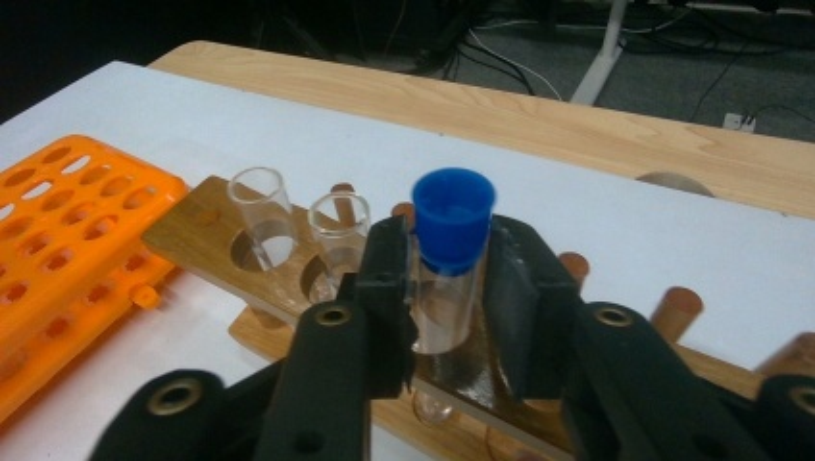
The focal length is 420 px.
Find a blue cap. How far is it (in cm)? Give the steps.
Pixel: (454, 193)
Endpoints: (454, 169), (454, 273)
Span in the image = 273 - 169 = 104 px
True span ≈ 1.8 cm
Distance from the camera = focal length × true span / span in the image = 420 × 1.8 / 104 = 7.3 cm
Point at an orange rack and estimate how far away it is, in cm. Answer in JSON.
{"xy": [85, 196], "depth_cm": 22.3}
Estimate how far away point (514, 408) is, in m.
0.081
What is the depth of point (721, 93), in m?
1.297
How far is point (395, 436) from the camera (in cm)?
17.1
